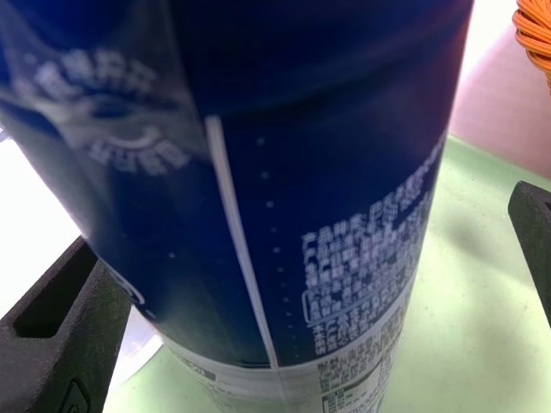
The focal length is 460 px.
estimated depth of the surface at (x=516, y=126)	0.224 m
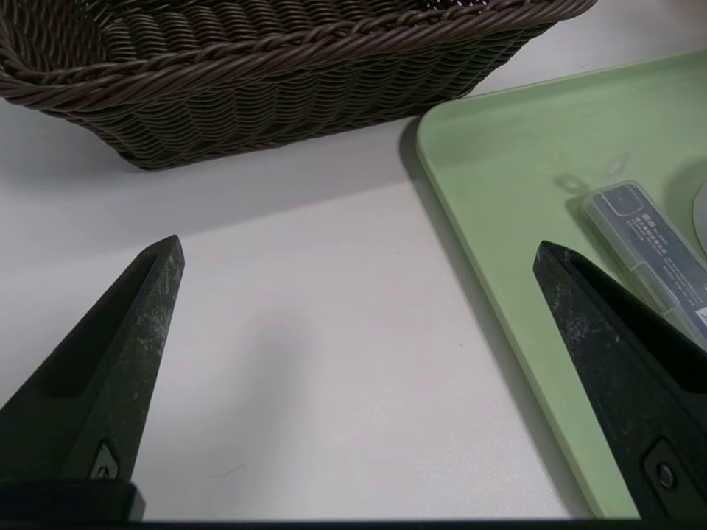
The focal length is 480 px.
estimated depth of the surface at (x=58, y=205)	0.268 m
